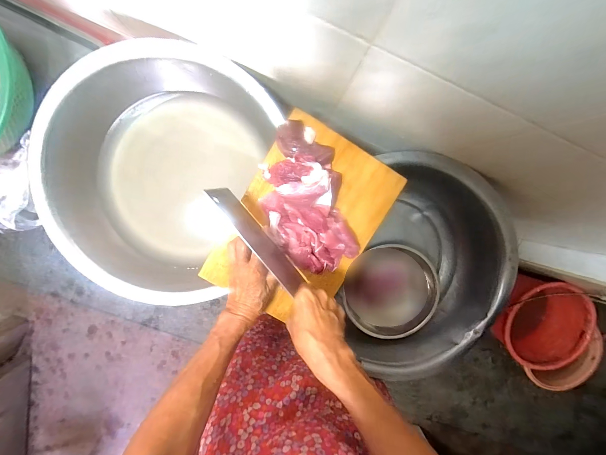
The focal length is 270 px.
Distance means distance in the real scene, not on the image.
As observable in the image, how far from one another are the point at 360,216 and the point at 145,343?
116.3 centimetres

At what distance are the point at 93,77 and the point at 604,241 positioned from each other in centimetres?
115.2

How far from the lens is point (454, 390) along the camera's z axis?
1.267 m

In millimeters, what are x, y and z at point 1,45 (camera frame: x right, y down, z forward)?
(-456, -276, 409)

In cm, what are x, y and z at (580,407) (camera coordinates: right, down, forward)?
(136.8, 88.8, 133.2)

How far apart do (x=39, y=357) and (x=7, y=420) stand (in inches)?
9.16

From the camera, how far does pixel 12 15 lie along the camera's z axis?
48.8 centimetres

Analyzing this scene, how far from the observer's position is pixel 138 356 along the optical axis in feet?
3.828

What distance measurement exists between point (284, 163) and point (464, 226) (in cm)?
41.3

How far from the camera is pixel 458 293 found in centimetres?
58.8

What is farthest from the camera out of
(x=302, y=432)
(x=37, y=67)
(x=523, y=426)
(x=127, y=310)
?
(x=523, y=426)

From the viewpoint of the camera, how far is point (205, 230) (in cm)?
59.0

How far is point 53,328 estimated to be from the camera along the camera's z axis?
1.142m

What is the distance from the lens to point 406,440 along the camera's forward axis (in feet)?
0.935

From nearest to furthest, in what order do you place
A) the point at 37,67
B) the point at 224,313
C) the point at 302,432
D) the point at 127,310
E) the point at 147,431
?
the point at 147,431
the point at 302,432
the point at 224,313
the point at 37,67
the point at 127,310

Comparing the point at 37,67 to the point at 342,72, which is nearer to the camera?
the point at 342,72

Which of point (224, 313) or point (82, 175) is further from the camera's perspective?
point (82, 175)

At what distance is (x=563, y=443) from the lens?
1.339 meters

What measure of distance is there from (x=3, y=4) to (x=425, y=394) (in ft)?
6.003

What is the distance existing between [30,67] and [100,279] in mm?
422

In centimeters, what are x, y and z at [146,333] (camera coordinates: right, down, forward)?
(-66.8, 45.2, 115.7)

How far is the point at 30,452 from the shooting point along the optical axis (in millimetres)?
1178

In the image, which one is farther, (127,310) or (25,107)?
(127,310)
